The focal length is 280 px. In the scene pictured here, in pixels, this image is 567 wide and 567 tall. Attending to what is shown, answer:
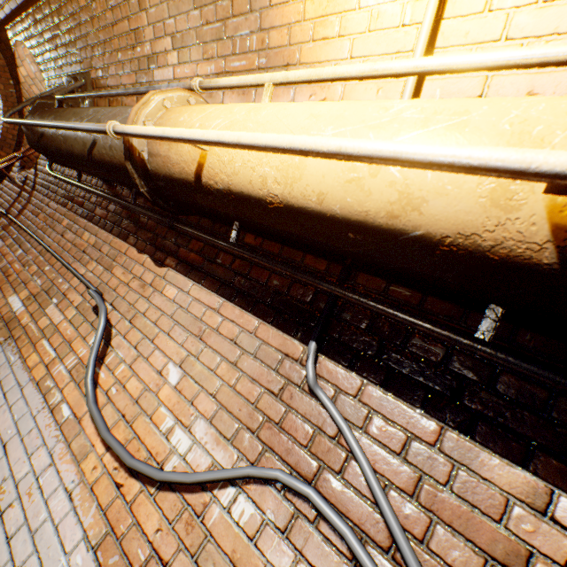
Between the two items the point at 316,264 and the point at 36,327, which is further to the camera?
the point at 36,327

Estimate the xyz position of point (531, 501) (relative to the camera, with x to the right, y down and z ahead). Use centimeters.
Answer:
(76, 67, 87)

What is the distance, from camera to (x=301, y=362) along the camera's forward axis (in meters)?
1.36

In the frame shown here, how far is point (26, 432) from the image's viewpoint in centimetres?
165

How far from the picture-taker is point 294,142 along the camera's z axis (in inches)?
25.8

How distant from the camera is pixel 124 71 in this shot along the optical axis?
8.76 feet

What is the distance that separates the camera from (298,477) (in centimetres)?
110

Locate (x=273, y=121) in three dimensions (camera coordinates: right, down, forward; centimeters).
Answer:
(-3, -51, 90)

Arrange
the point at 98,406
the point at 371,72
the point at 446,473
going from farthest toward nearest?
the point at 98,406, the point at 446,473, the point at 371,72

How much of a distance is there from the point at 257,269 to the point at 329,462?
1023mm

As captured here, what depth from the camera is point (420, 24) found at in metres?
1.17

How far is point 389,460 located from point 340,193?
978mm

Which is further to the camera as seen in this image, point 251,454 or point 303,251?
point 303,251

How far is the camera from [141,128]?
42.0 inches

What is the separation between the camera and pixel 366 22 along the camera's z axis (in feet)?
4.23

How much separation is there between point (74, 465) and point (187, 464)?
651 millimetres

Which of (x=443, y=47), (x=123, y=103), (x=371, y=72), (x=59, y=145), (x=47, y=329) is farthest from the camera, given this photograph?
(x=123, y=103)

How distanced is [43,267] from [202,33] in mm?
2547

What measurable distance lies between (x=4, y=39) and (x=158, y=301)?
5826 mm

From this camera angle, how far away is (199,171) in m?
1.10

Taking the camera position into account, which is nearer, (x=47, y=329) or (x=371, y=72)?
(x=371, y=72)

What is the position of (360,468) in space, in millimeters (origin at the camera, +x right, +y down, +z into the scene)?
(285, 686, 1053)

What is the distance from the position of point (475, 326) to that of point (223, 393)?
1162mm
